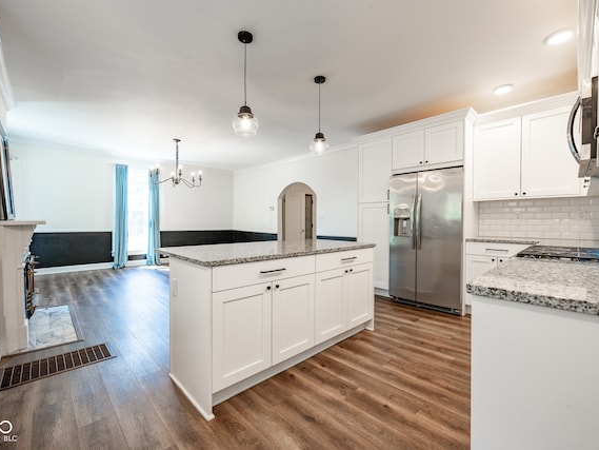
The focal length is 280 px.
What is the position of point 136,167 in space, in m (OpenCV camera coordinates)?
(-3.84, -1.36, 6.80)

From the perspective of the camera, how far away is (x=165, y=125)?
4.38 m

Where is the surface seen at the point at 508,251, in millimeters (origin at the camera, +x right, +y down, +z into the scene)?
(2352, 296, 3149)

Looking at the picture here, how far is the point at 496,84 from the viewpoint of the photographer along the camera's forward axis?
2950 millimetres

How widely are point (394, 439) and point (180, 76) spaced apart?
3.39 metres

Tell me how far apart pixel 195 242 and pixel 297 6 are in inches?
266

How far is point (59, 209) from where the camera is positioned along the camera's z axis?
5789mm

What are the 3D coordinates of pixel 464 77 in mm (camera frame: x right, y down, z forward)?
(1648, -1468, 2806)

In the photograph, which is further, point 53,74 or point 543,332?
point 53,74

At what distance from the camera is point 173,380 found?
6.85 feet

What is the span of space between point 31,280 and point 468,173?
209 inches

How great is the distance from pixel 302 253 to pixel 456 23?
2016 millimetres

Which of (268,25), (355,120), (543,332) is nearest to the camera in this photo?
(543,332)

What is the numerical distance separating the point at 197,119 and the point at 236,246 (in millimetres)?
2478

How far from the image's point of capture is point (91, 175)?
614 centimetres

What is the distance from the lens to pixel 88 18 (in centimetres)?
205

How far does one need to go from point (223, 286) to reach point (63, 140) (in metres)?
5.73

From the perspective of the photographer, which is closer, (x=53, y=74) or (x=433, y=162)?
(x=53, y=74)

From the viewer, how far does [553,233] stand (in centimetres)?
319

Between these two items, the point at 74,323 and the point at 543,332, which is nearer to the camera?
the point at 543,332

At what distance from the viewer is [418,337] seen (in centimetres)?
280

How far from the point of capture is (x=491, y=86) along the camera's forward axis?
9.83ft

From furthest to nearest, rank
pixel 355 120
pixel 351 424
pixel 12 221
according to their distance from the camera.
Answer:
pixel 355 120
pixel 12 221
pixel 351 424
